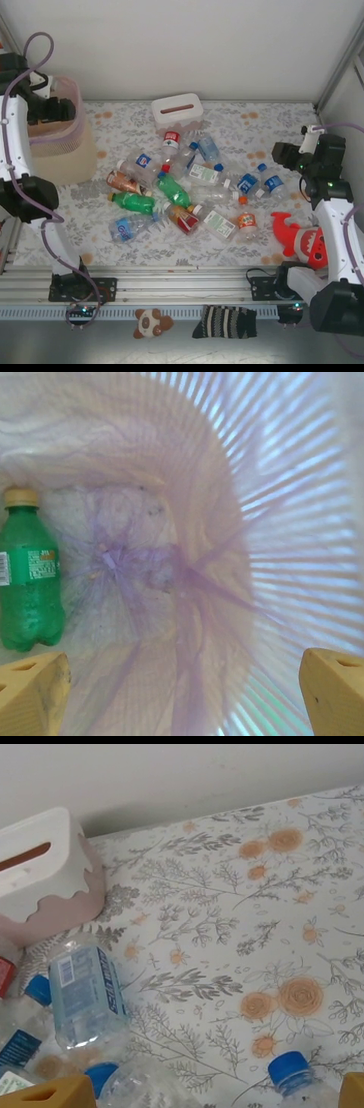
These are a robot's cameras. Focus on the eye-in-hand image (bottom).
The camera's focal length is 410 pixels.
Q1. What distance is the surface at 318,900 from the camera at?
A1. It's 40.9 centimetres away.

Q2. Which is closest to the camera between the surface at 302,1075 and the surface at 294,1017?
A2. It's the surface at 302,1075.

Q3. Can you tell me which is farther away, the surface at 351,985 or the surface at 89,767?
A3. the surface at 89,767

